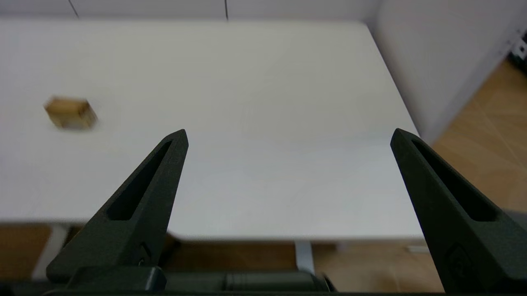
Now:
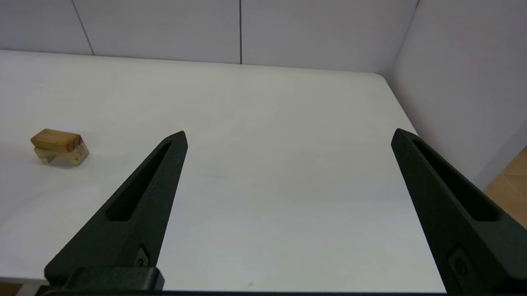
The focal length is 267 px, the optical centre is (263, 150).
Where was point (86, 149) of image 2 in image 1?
[94, 113]
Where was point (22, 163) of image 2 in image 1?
[39, 129]
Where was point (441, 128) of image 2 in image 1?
[413, 77]
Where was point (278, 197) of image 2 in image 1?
[267, 145]
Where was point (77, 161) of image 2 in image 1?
[88, 124]
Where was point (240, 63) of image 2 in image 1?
[226, 18]
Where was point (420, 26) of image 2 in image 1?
out of view
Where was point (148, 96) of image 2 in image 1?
[140, 58]
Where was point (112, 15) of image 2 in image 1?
out of view
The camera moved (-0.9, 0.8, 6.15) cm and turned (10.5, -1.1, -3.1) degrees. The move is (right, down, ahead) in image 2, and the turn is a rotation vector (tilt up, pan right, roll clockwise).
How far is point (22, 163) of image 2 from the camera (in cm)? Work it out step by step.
In image 1: (39, 129)
Lens distortion: small
Without the rotation = (39, 129) rotated by (-10.5, 1.1, 3.1) degrees = (48, 166)
Shift in x = 48 − 22 = 26 px
Pixels from centre = 48 − 263 = -215 px
Depth = (focal length × move right − pixels from centre × move ahead) / shift = (267 × (-0.9) − (-215) × 6.15) / 26 = (-240.3 − (-1322.25)) / 26 = 1081.95 / 26 = 41.6 cm
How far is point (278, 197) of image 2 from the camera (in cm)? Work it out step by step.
In image 1: (267, 145)
Lens distortion: small
Without the rotation = (267, 145) rotated by (-10.5, 1.1, 3.1) degrees = (271, 195)
Shift in x = 271 − 278 = -7 px, too small to triangulate
Depth ≈ 38.6 cm
